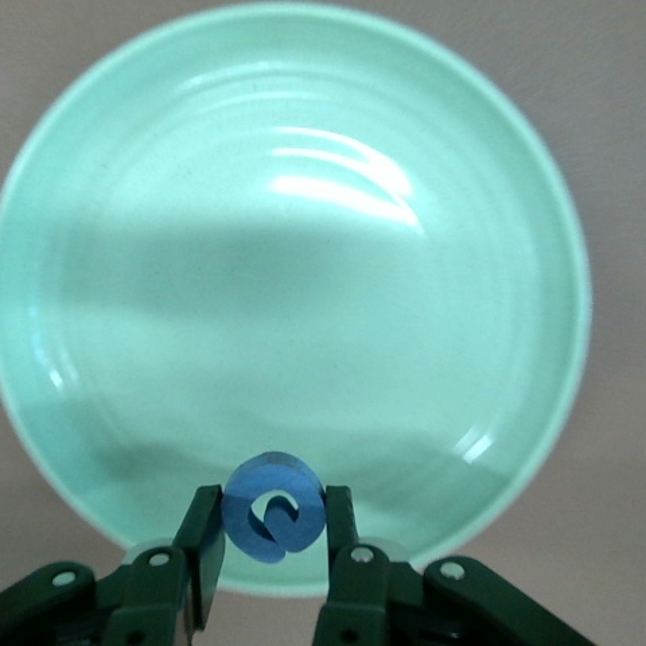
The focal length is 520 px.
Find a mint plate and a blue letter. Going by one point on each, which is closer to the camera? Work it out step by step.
Mint plate: at (141, 295), depth ≈ 19.3 cm
Blue letter: at (268, 506), depth ≈ 14.6 cm
Comparison: 14.6 < 19.3
Closer to the camera: blue letter
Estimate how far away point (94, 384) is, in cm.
19.5
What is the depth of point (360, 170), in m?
0.182
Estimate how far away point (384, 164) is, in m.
0.181
